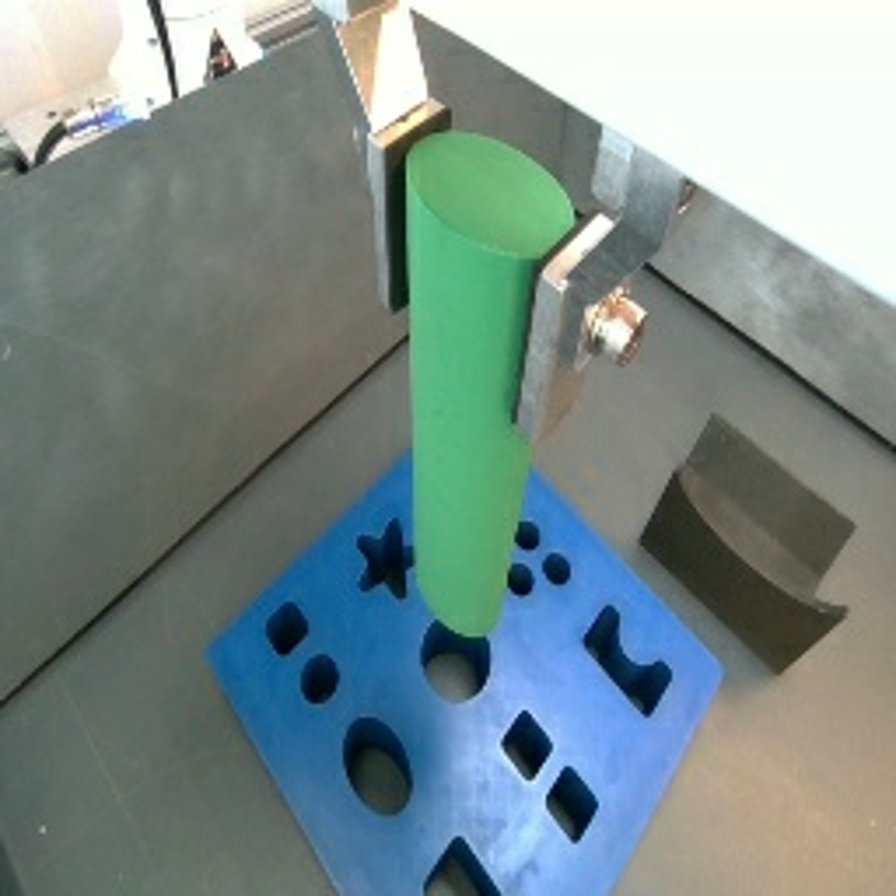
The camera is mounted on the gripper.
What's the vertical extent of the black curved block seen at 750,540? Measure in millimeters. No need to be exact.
62 millimetres.
